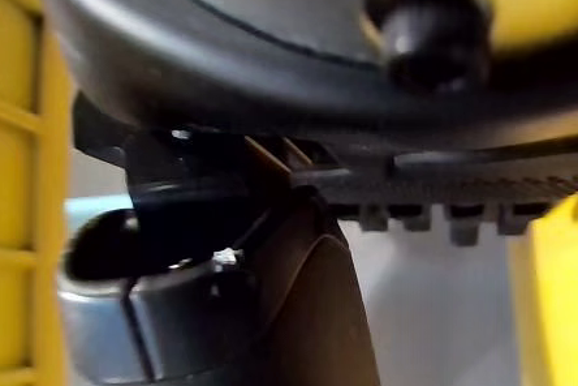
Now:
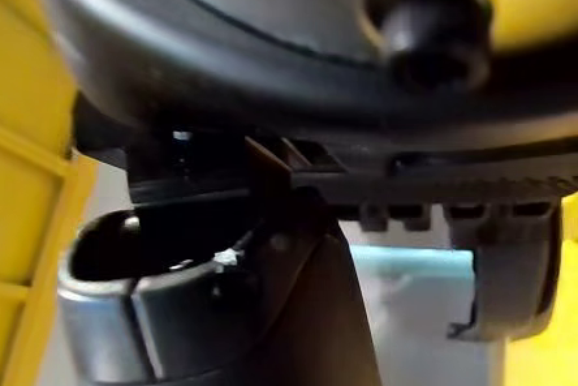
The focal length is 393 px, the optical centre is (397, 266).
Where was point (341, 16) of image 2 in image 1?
moved
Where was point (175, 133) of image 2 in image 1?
on the gripper
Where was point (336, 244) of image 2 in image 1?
on the gripper
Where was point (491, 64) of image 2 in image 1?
on the gripper
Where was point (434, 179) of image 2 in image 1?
on the gripper
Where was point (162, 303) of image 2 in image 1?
on the gripper
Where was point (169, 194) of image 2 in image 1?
on the gripper
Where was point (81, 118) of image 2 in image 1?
on the gripper
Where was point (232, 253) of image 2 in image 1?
on the gripper
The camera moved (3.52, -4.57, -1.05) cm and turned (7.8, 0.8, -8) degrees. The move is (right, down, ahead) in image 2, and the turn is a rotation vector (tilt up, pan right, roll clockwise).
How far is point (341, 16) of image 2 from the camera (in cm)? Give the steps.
Same point in image 1: it moved, so can't triangulate
Depth ~ 5.2 cm
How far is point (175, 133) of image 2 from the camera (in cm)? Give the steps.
Same point in image 1: it moves with the camera, so can't triangulate
Depth ~ 6.2 cm
